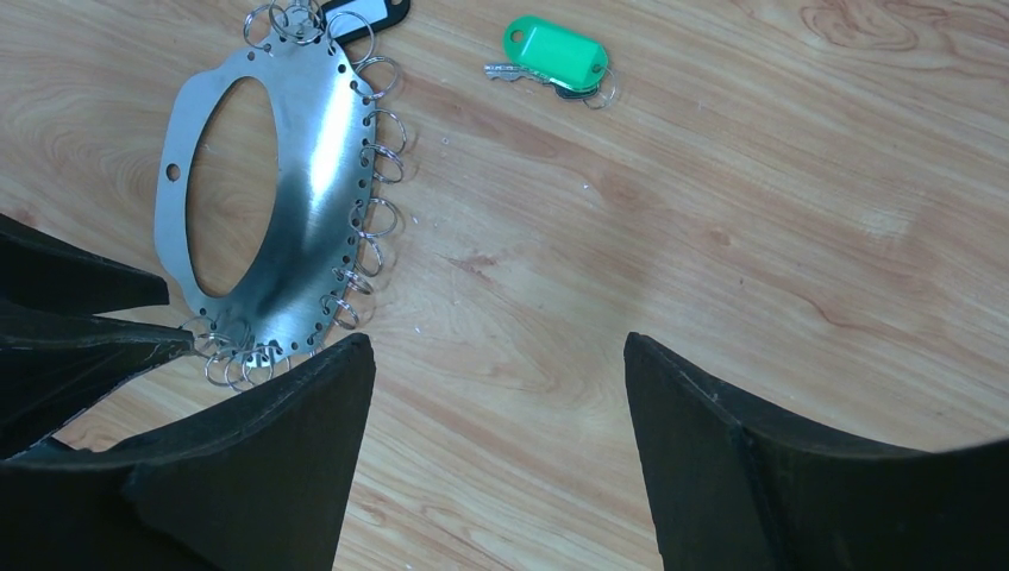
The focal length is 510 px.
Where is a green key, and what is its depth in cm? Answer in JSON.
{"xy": [556, 54], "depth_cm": 22.3}
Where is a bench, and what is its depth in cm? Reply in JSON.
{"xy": [774, 214], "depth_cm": 22.1}
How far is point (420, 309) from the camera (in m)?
0.253
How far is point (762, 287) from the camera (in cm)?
22.5
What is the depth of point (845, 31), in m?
0.208
